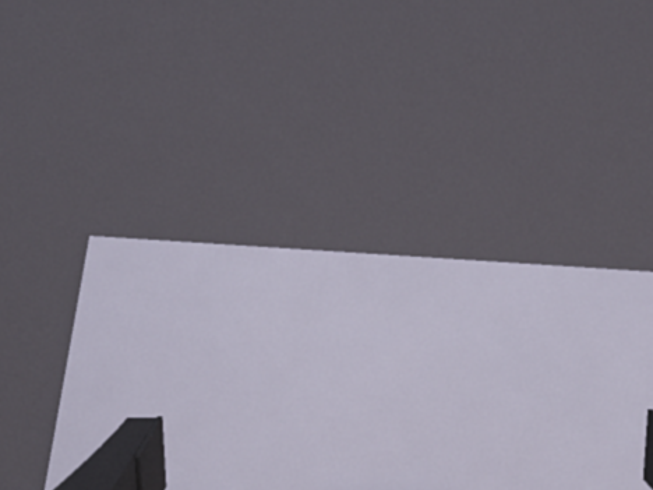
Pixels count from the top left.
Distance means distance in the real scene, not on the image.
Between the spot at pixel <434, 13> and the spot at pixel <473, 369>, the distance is 0.179m.
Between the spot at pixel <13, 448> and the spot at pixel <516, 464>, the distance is 0.170m.
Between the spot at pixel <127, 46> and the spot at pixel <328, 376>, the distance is 0.171m.
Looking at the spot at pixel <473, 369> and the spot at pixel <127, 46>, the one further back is the spot at pixel <127, 46>.
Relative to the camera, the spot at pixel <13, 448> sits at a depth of 0.241m.
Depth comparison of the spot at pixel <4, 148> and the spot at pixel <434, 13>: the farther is the spot at pixel <434, 13>.
